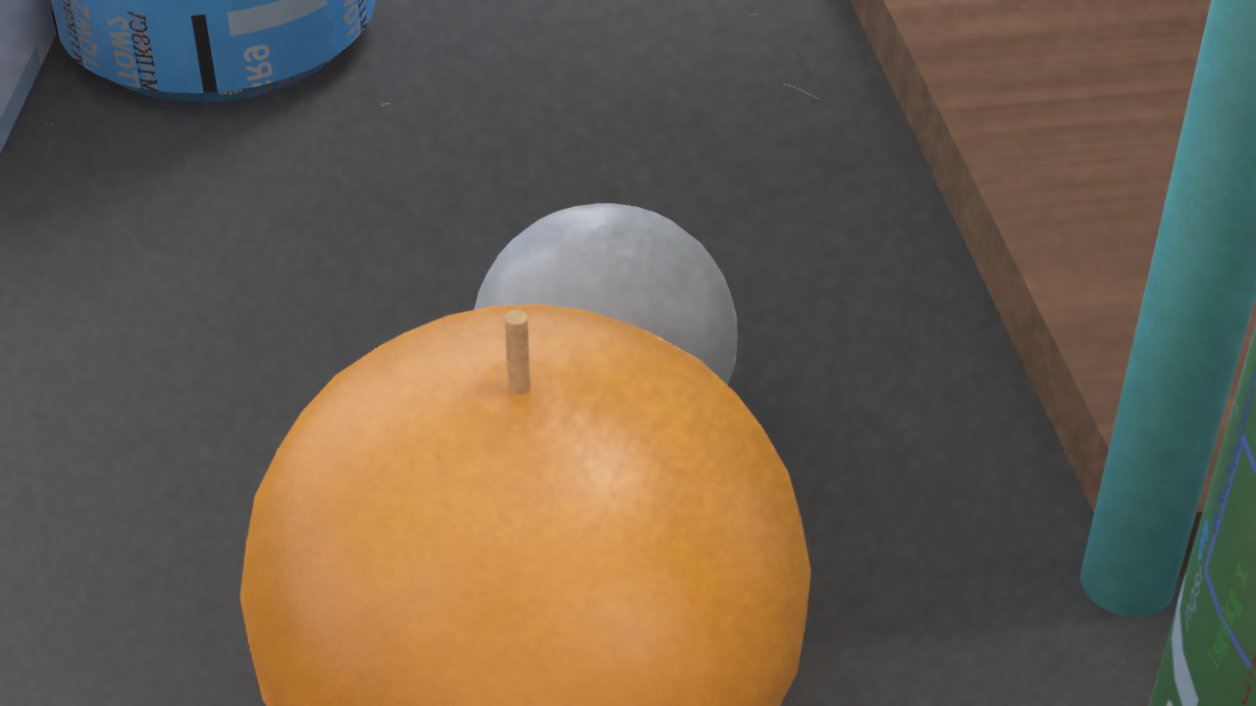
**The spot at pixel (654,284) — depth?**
Its depth is about 10.7 in.

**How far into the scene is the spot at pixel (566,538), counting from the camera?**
Approximately 8.1 in.

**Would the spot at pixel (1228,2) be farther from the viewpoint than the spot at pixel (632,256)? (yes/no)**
no

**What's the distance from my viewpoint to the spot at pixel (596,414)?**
Around 8.4 in.

